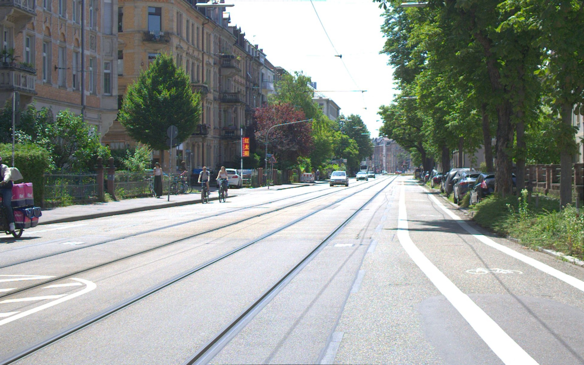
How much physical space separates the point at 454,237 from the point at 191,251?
627 cm

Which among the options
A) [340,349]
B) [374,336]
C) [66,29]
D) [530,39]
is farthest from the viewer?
[66,29]

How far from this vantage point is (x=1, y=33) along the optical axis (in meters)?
47.4

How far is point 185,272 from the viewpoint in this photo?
48.7ft

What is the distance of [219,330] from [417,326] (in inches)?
73.3

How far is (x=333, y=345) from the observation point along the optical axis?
8.72m

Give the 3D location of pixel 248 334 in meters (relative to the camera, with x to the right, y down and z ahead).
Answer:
(-0.37, 1.40, 9.47)

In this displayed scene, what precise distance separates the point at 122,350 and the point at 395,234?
1454 cm

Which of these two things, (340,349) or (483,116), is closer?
(340,349)

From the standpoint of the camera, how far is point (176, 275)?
14420 millimetres

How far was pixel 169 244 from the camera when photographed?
20110 millimetres

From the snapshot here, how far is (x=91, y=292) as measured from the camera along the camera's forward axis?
12534 millimetres

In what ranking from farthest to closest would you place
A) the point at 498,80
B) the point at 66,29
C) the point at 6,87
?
1. the point at 66,29
2. the point at 6,87
3. the point at 498,80

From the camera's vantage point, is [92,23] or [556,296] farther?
[92,23]

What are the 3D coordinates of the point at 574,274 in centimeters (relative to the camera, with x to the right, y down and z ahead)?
(395, 132, 1448)

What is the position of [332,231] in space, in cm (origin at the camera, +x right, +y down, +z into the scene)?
(98, 120, 2405)

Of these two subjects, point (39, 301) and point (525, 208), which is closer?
point (39, 301)

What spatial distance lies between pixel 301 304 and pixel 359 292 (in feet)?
4.44

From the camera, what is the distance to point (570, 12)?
20.6 meters

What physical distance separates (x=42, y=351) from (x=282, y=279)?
18.8ft

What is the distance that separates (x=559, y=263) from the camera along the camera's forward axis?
1607cm

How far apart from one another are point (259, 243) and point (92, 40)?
4315 cm

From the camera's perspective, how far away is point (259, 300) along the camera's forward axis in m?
11.8
